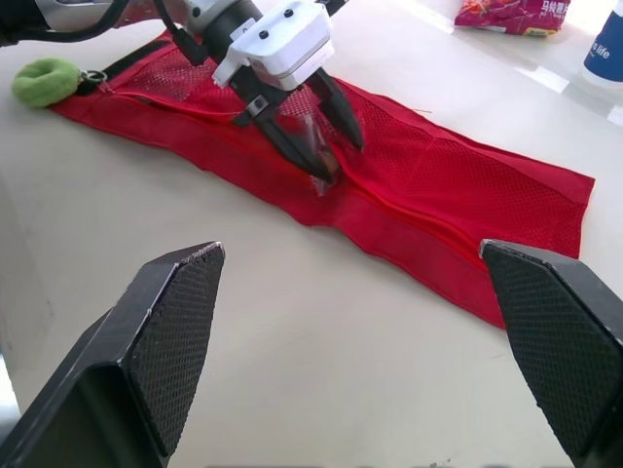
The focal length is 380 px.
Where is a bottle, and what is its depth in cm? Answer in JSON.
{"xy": [602, 70], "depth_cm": 43.6}
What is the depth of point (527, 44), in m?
0.50
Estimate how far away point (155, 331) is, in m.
0.07
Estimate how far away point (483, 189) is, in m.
0.31
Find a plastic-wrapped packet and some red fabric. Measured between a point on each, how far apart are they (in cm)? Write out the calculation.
Plastic-wrapped packet: at (511, 17), depth ≈ 48.9 cm
Red fabric: at (426, 192), depth ≈ 30.4 cm
Gap in the image plane ≈ 30.1 cm
Depth gap = 48.9 − 30.4 = 18.5 cm
Straight-line distance = √(gap in the image plane² + depth gap²) = √(30.1² + 18.5²) = 35.3 cm
